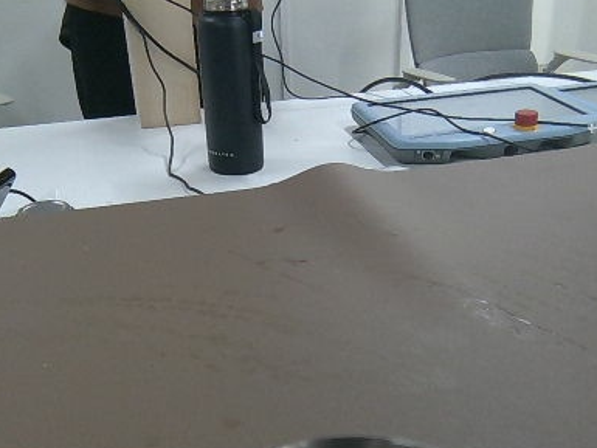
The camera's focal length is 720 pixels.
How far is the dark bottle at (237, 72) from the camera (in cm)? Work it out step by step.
Physical size ~ 7.1 cm
Edge pixels: (200, 74), (260, 72)
Size in the image = sqrt((260 - 200)**2 + (74 - 72)**2) = 60 px
Depth = focal length * physical size / size in the image = 720 * 7.1 / 60 = 85.2 cm
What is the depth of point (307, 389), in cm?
32.4
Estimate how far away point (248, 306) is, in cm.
39.2
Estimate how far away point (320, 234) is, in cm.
47.1
